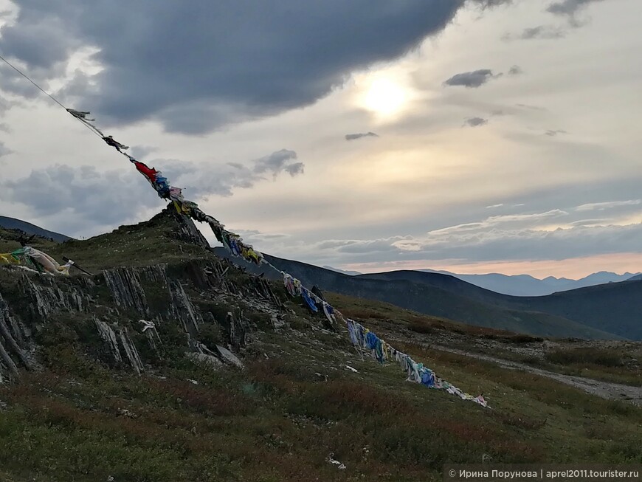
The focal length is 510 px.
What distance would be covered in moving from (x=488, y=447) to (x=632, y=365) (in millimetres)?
41574

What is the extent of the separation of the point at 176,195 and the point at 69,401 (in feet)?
47.8

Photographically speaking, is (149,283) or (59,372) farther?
(149,283)

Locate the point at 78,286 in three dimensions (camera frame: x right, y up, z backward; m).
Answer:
(-10.81, -2.01, -22.67)

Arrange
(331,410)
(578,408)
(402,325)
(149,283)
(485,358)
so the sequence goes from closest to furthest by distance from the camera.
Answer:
(331,410) → (149,283) → (578,408) → (485,358) → (402,325)

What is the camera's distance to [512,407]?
26.6 m

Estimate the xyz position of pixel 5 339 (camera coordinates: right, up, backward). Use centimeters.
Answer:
(-1055, -328, -1700)

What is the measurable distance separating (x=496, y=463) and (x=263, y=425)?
7916 mm

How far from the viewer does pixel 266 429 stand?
54.6 feet

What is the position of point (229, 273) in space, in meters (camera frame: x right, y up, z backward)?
(-6.13, -2.18, -34.19)

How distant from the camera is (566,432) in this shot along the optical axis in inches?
922

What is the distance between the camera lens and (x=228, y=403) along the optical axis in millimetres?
18156

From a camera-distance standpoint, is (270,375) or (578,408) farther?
(578,408)

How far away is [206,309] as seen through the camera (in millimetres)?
27062

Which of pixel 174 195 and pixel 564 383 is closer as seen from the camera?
pixel 174 195

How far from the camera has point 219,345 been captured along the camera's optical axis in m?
24.3

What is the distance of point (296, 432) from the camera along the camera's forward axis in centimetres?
1728

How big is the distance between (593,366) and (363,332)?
117 ft

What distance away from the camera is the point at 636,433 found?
80.1 feet

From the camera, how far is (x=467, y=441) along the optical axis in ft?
59.4

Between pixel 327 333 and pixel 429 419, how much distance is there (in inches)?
541

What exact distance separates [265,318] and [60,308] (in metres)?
12.3

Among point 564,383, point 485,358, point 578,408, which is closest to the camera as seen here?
point 578,408
